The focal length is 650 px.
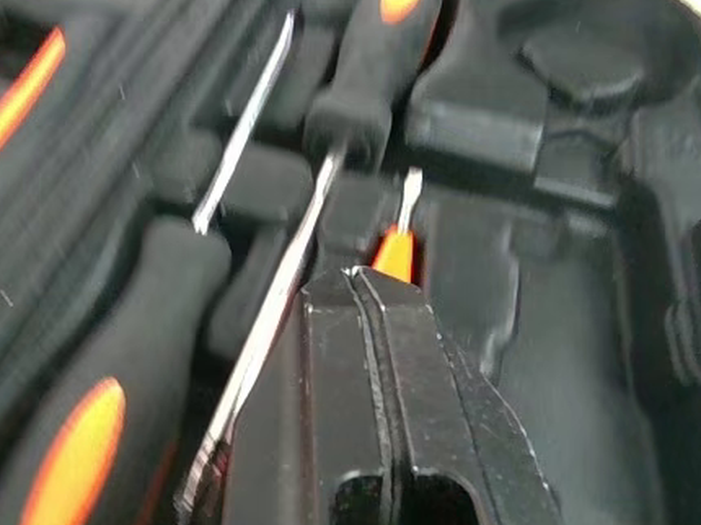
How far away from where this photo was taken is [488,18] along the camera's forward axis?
18.8cm

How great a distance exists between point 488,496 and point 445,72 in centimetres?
13.0

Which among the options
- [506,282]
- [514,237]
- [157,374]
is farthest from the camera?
[514,237]

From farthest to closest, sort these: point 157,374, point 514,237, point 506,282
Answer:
point 514,237, point 506,282, point 157,374

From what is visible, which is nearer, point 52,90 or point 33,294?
point 33,294

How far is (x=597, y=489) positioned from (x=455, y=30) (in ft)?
0.402

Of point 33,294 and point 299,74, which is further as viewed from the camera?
point 299,74

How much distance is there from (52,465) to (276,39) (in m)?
0.128

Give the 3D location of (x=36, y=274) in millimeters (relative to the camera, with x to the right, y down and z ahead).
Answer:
(-56, 2, 112)

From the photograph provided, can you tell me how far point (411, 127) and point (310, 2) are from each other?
5.9 cm

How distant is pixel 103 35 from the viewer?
15.0 centimetres

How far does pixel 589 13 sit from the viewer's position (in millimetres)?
197

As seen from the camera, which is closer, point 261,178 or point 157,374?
point 157,374

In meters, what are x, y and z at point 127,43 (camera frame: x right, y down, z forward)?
(-0.053, -0.052, 0.149)

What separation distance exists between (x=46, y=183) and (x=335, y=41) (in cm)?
9.6

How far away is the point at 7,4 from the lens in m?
0.163

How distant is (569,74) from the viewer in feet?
0.604

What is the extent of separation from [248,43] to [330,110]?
0.037 meters

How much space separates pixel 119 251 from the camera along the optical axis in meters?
0.123

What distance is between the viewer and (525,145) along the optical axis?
161mm

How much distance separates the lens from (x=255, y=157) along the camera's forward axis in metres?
0.145

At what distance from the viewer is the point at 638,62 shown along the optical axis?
7.55 inches

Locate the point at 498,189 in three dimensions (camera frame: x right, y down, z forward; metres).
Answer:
(0.037, -0.018, 0.166)
